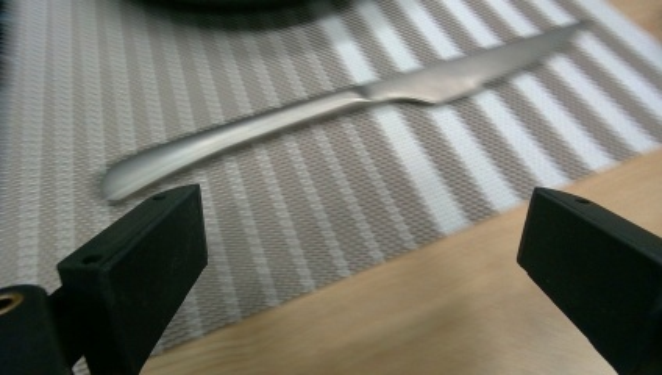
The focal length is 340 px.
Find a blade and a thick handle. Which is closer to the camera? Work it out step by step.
Blade: at (486, 66), depth: about 15.6 cm
Thick handle: at (227, 144), depth: about 13.6 cm
Depths: 13.6 < 15.6
Closer to the camera: thick handle
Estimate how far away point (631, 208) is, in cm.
12.6
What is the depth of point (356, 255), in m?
0.12
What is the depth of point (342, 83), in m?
0.16
